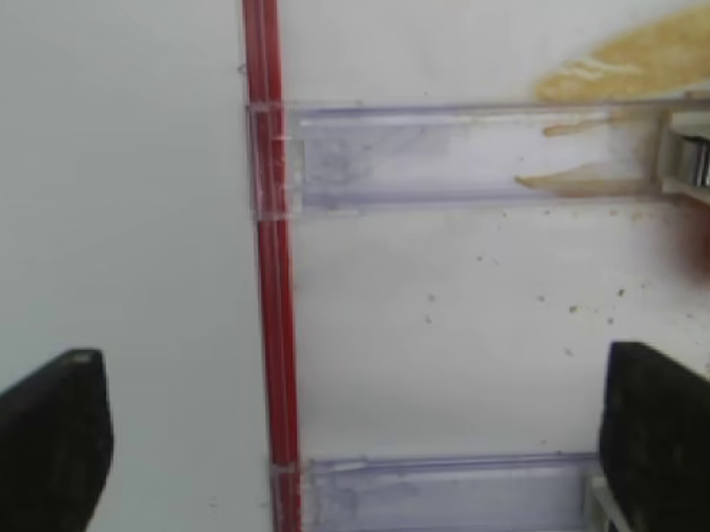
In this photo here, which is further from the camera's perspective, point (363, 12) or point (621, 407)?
point (363, 12)

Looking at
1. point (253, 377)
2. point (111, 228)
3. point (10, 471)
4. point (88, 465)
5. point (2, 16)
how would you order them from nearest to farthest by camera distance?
1. point (10, 471)
2. point (88, 465)
3. point (2, 16)
4. point (111, 228)
5. point (253, 377)

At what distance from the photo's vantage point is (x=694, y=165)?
20.9cm

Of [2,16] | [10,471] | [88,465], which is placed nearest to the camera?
[10,471]

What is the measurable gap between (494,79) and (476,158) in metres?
0.026

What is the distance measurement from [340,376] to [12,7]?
0.163 meters

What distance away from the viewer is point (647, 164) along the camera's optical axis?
0.773ft

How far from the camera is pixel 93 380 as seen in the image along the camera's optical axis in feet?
0.375

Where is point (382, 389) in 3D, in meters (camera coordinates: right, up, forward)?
(0.010, -0.046, 0.264)

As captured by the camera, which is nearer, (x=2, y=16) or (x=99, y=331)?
(x=2, y=16)

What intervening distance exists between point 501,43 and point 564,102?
0.029 metres

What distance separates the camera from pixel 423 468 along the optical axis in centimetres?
27.8

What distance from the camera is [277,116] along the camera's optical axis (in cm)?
22.6

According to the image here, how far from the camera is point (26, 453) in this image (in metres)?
0.094

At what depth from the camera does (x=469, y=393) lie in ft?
0.874

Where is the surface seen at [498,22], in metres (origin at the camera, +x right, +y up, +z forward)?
(0.045, 0.076, 0.217)

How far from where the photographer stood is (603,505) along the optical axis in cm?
26.6

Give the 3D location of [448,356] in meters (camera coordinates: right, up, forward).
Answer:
(0.034, -0.033, 0.260)

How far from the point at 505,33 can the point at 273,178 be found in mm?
88

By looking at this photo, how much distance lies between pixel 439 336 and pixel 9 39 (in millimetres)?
172

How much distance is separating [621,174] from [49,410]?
0.647 feet

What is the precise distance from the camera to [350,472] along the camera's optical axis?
278mm

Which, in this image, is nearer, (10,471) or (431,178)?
(10,471)
